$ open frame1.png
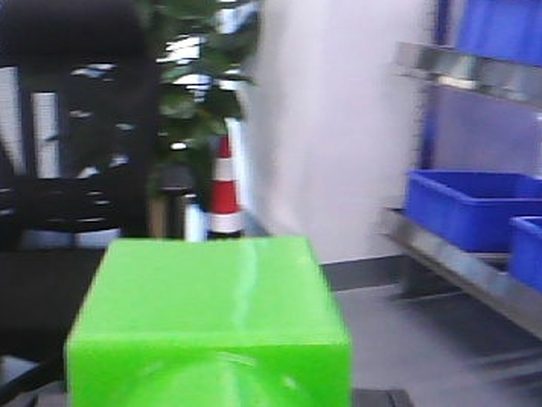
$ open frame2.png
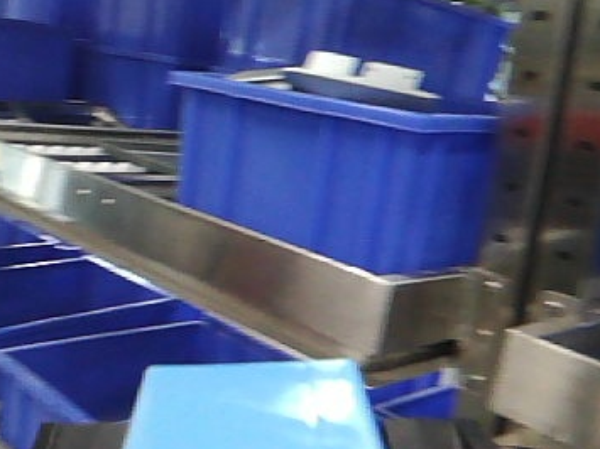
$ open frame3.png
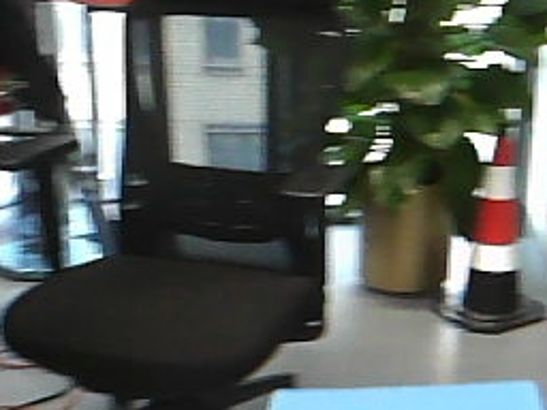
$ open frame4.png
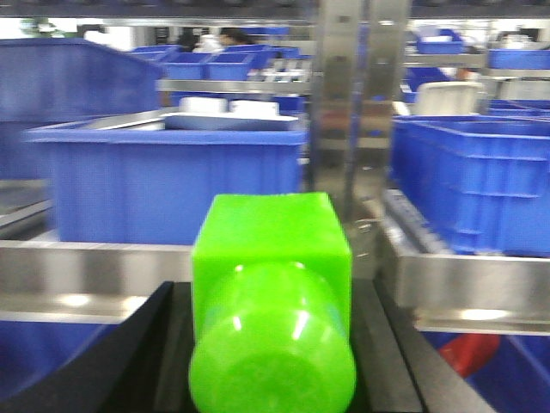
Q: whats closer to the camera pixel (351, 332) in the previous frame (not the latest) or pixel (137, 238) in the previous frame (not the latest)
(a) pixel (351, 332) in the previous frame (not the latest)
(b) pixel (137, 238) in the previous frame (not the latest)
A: (b)
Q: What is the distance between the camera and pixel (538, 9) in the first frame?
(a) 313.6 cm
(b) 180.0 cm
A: (b)
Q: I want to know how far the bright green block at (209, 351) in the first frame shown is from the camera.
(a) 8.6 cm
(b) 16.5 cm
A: (a)
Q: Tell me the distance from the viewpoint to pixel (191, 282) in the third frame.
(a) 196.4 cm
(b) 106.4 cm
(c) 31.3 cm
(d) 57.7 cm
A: (a)
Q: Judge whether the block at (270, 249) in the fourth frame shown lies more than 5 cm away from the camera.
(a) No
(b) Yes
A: (b)
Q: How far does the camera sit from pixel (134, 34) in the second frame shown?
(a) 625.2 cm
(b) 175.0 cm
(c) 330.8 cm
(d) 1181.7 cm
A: (b)
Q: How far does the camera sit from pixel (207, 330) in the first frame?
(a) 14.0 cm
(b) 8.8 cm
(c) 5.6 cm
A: (b)
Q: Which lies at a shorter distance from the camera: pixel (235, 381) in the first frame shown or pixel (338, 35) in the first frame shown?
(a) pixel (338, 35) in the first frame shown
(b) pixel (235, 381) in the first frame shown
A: (b)
